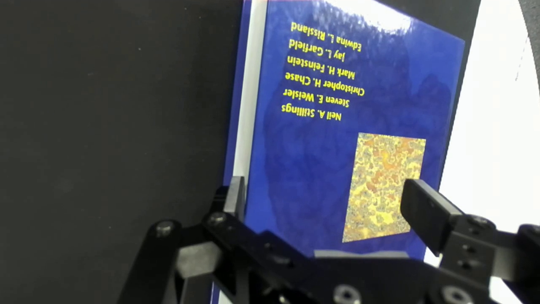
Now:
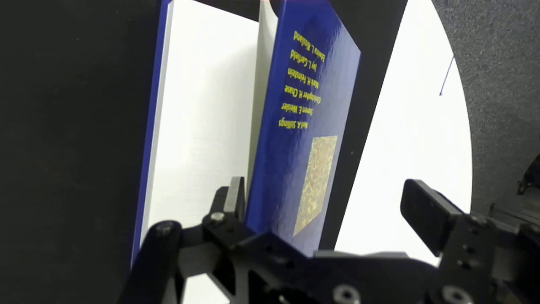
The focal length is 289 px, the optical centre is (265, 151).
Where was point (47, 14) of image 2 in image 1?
[97, 17]
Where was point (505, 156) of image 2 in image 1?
hidden
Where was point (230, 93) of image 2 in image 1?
hidden
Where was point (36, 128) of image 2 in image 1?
[90, 174]
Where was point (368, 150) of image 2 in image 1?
[451, 152]
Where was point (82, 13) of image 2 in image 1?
[141, 12]
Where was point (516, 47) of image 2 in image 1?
hidden
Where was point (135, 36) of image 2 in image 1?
[206, 38]
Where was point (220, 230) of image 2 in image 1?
on the gripper
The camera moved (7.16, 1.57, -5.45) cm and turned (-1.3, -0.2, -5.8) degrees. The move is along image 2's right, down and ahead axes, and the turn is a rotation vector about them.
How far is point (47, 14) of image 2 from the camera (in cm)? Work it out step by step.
In image 1: (97, 17)
Lens distortion: small
Corrected for the turn = (97, 17) rotated by (1.3, 0.2, 5.8) degrees = (111, -7)
Shift in x = 111 - 47 = 64 px
Pixels from centre = 111 - 265 = -154 px
Depth = (focal length * move right - pixels from centre * move ahead) / shift = (289 * 7.16 - (-154) * (-5.45)) / 64 = (2069.24 - 839.3) / 64 = 1229.94 / 64 = 19.2 cm
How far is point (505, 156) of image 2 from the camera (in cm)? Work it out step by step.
In image 1: hidden, so can't triangulate
Estimated depth ~ 230.2 cm
